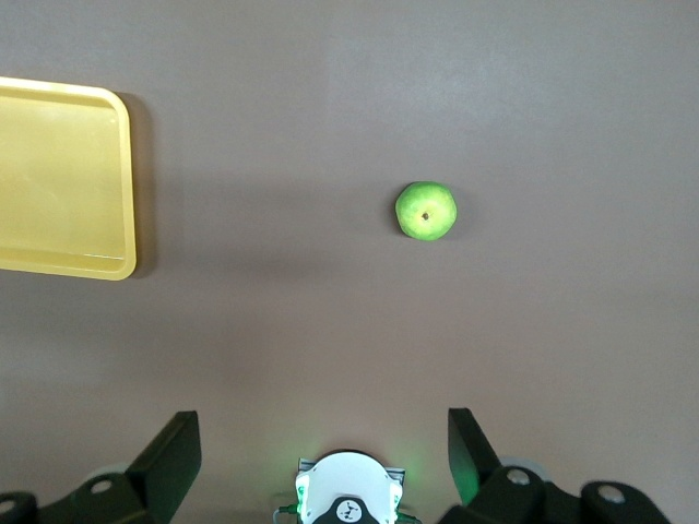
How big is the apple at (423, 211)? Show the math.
Actual size ≈ 7.8 cm
Opposite edges: (395, 211), (457, 211)
Size in the image = 457 − 395 = 62 px
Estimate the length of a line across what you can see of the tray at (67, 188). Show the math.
Actual size ≈ 26.0 cm
Opposite edges: (67, 85), (67, 274)
Size in the image = 274 − 85 = 189 px
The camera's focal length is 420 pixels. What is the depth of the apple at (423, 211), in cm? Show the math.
Distance = focal length × actual size / size in the image = 420 × 7.8 / 62 = 52.8 cm
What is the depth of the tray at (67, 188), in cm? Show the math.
Distance = focal length × actual size / size in the image = 420 × 26.0 / 189 = 57.8 cm
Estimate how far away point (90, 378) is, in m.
0.703
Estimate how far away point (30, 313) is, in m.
0.669
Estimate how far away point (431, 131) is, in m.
0.564
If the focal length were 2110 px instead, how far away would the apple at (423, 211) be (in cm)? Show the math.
Distance = focal length × actual size / size in the image = 2110 × 7.8 / 62 = 265.5 cm
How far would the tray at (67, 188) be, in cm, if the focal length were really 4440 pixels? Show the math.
Distance = focal length × actual size / size in the image = 4440 × 26.0 / 189 = 610.8 cm
